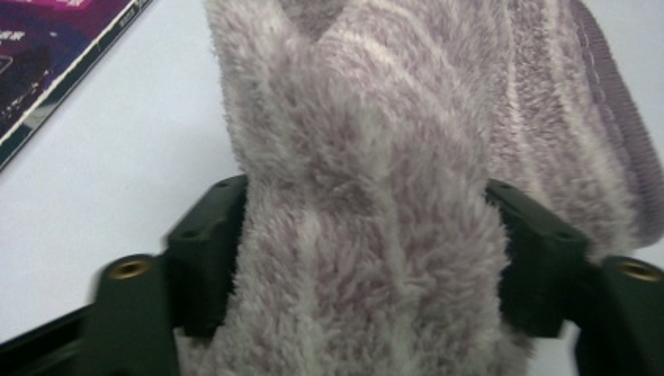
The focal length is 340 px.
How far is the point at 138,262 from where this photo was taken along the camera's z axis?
6.6 centimetres

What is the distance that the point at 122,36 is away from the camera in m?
0.165

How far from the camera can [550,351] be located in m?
0.089

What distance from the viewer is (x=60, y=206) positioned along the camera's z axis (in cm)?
12.1

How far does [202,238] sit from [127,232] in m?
0.070

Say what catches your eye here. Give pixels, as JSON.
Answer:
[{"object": "sock", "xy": [376, 204]}, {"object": "ribbed cuff", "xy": [611, 101]}]

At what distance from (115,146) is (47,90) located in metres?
0.041

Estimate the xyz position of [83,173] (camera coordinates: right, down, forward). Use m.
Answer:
(-0.094, -0.006, 0.128)

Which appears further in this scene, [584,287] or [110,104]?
[110,104]

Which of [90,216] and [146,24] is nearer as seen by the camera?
[90,216]

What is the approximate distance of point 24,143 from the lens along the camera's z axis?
13.3 cm

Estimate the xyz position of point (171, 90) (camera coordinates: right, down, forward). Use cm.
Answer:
(-7.0, -4.3, 14.9)

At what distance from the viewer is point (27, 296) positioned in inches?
4.16

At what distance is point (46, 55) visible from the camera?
0.490ft

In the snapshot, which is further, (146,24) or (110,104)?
(146,24)

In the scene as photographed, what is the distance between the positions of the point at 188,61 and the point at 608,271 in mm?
169

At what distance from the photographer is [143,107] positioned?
0.144 meters
